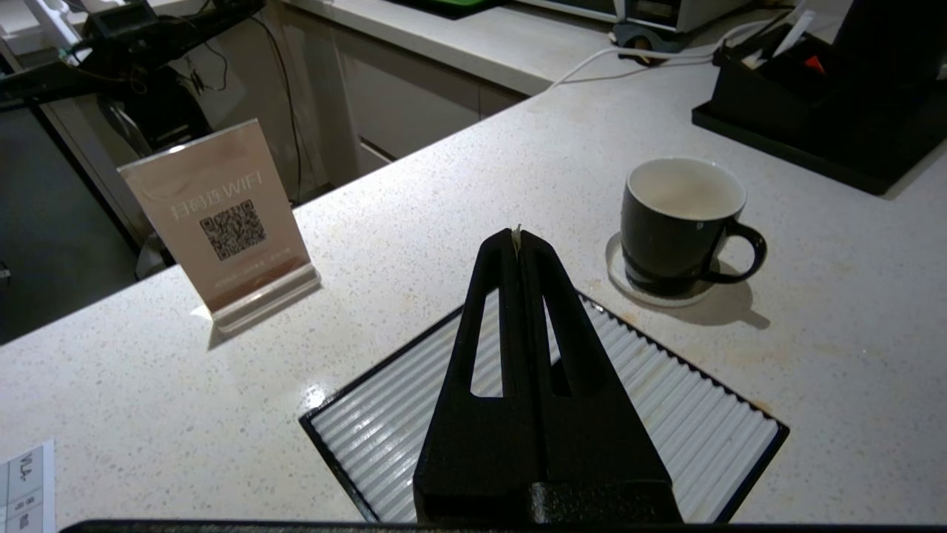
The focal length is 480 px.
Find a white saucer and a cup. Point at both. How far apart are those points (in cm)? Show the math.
White saucer: at (695, 295), depth ≈ 42.7 cm
Cup: at (685, 197), depth ≈ 41.6 cm
Difference across the image ≈ 8.6 cm
Depth difference = 42.7 − 41.6 = 1.1 cm
Total distance = √(difference across the image² + depth difference²) = √(8.6² + 1.1²) = 8.7 cm
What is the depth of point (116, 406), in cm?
37.2
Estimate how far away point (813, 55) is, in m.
0.633
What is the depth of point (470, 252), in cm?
48.8
